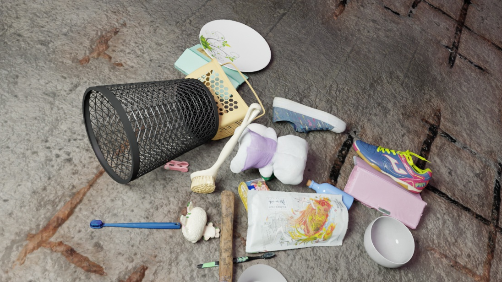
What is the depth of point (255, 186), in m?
1.020
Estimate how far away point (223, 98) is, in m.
1.060
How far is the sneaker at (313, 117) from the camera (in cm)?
124.2
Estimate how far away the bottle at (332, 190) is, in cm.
113.3
